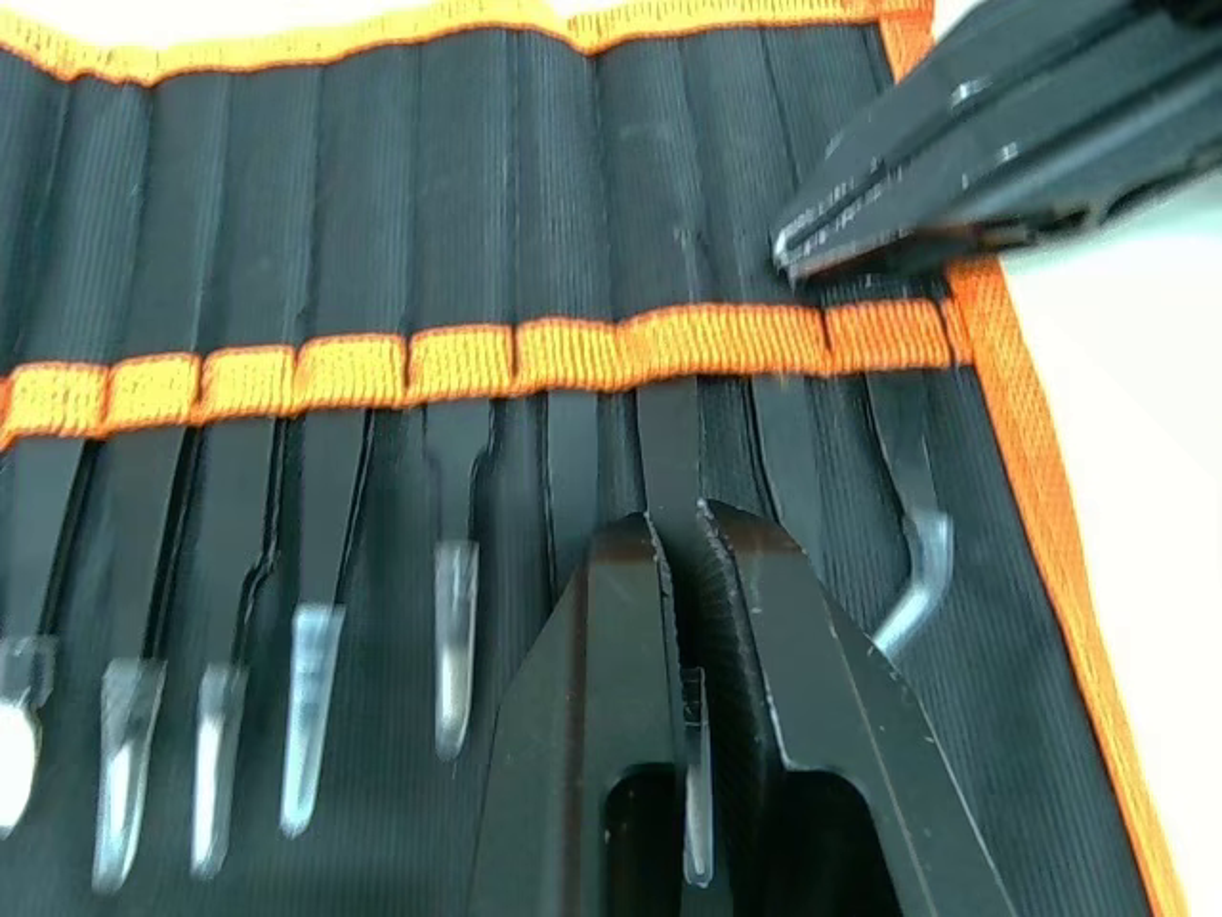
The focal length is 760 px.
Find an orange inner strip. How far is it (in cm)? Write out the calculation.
Position in the image: (478, 358)
Opposite edges: (479, 327), (484, 396)
Apparent size = √((484 - 479)² + (396 - 327)²) = 69 px
Real size ≈ 1.0 cm
Distance = focal length · real size / apparent size = 760 · 1.0 / 69 = 11.0 cm
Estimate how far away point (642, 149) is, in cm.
12.1
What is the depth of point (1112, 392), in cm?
11.0
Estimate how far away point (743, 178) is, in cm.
11.9
